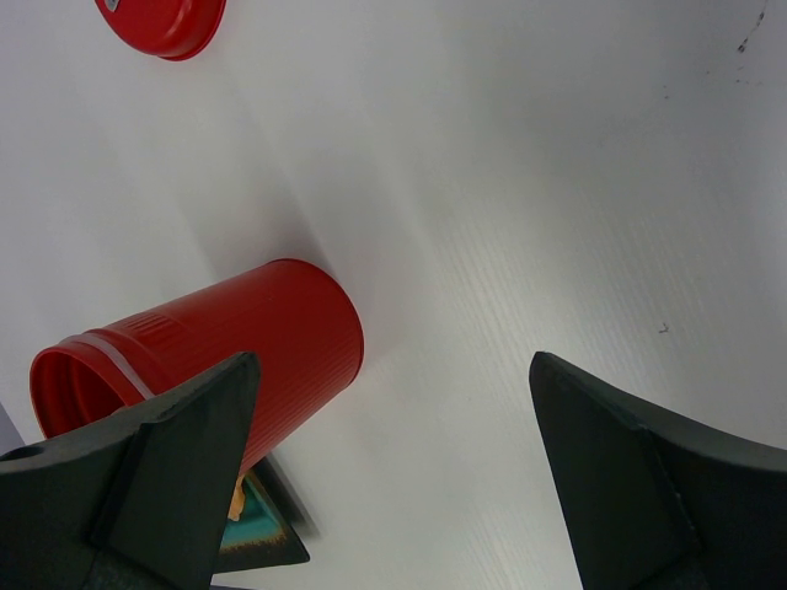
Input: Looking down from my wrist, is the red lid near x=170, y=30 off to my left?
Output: yep
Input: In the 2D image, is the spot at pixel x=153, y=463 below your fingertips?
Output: Yep.
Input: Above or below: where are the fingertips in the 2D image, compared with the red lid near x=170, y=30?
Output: In the 2D image, the fingertips are below the red lid near x=170, y=30.
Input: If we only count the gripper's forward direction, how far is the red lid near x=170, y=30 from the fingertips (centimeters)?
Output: The red lid near x=170, y=30: 22.6 centimeters.
